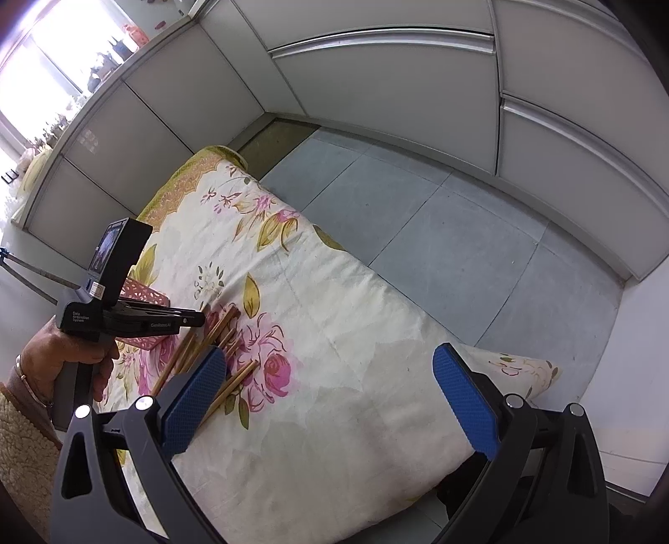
(1) What's the range from the camera to the point at [388, 429] (metres)? Reply in plain English.
Solution: Roughly 0.161m from the viewpoint.
(2) Is the point at [386, 85] less than 0.8m from the camera? (yes/no)
Solution: yes
(3) what is distance of the point at [492, 163] to the camera
[metres] Reply in plain English.
Solution: Estimated at 0.434m.
(4) Could you estimate how far the point at [301, 465] is from the camera (metres)? Reply in plain English.
Solution: Its depth is about 0.172m.
(5) please estimate depth for the point at [171, 102]
[metres] Reply in plain English.
Solution: Roughly 0.756m.
(6) Please tell me the depth of the point at [304, 147] as seen from the camera. [metres] Reply in plain English.
Solution: About 0.925m.
